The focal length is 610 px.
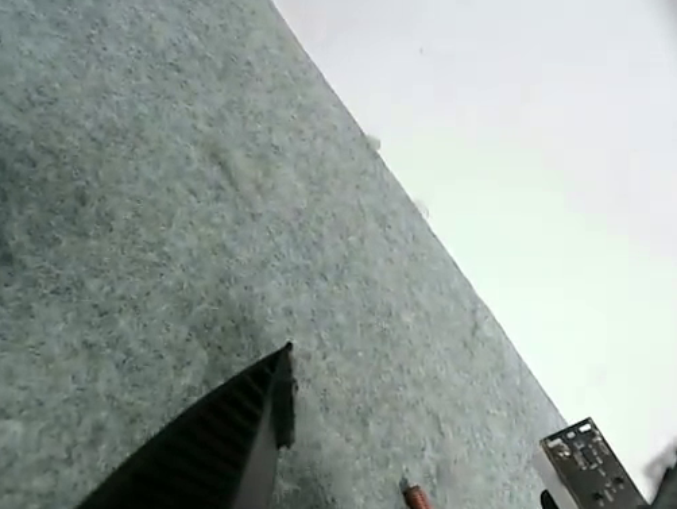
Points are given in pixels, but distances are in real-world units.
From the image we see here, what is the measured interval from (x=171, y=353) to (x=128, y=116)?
4.19 inches

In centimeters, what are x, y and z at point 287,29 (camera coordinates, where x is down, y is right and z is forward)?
(-15.3, -3.4, 42.1)

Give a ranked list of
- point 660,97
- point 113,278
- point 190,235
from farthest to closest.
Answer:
point 660,97
point 190,235
point 113,278

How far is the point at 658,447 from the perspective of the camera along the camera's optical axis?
1.637ft

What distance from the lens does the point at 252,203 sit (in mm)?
303

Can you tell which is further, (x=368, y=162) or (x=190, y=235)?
(x=368, y=162)

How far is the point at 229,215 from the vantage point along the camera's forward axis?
284 millimetres

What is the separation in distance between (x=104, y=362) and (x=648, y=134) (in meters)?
0.356

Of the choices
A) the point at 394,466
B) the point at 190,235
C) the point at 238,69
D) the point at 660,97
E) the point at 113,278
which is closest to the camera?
the point at 113,278

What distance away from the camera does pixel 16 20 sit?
9.33 inches

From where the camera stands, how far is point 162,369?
8.49 inches

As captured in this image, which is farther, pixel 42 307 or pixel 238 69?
pixel 238 69

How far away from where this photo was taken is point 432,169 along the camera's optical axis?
0.447 m

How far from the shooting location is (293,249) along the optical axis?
12.28 inches

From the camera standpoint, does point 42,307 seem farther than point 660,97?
No

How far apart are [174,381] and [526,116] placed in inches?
11.90

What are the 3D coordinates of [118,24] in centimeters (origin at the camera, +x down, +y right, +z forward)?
(-10.5, -10.1, 28.2)

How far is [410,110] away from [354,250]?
0.128 meters

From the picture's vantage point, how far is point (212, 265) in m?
0.260

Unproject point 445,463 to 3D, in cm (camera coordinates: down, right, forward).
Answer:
(11.6, 5.9, 33.5)

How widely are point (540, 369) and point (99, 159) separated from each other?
1.272 feet

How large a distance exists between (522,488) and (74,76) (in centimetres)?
35.0

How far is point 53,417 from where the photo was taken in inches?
7.00
